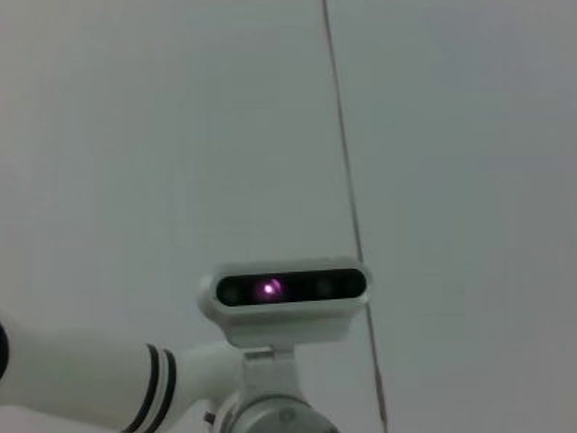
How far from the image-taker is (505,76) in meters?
0.868

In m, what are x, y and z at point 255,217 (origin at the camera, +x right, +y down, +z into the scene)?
(-0.032, 0.001, 0.835)

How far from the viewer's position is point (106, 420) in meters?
0.559

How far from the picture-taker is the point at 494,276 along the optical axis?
863 mm

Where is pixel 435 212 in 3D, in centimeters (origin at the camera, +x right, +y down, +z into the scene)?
(14.3, -0.4, 85.7)

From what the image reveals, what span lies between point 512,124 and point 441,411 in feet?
0.952

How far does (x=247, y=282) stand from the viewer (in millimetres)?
471

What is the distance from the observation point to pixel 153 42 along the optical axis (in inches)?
32.56

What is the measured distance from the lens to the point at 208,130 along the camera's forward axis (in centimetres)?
83.1

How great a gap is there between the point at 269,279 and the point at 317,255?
368mm

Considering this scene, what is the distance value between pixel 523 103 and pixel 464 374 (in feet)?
0.892

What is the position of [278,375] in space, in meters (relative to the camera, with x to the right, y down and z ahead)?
(-0.006, 0.092, 0.507)

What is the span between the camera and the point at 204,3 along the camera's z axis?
83.3cm

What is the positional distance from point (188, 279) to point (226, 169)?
0.110 m

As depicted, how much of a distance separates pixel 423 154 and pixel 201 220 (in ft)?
0.738

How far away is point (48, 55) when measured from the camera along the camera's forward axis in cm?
81.5

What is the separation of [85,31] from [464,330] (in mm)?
459

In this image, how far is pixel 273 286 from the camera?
473 mm
